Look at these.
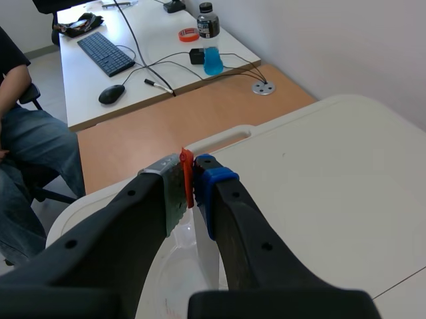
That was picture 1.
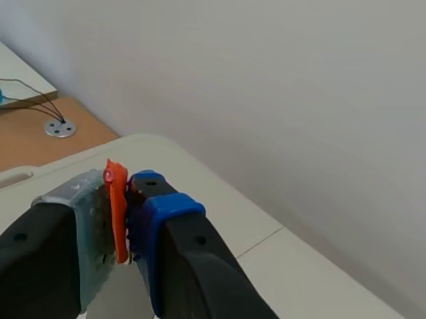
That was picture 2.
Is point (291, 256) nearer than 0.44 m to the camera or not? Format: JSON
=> {"answer": false}
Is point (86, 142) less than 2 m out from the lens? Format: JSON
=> {"answer": true}
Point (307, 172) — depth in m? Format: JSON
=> {"answer_m": 0.73}
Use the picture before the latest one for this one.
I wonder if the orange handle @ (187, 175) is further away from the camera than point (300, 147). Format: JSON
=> {"answer": false}
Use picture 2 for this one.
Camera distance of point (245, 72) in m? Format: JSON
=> {"answer_m": 0.75}
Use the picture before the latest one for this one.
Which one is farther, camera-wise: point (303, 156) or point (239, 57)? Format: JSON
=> {"answer": "point (239, 57)"}
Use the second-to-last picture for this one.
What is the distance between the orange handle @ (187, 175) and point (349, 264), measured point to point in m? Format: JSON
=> {"answer_m": 0.25}
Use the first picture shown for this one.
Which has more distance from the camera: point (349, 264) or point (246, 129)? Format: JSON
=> {"answer": "point (246, 129)"}
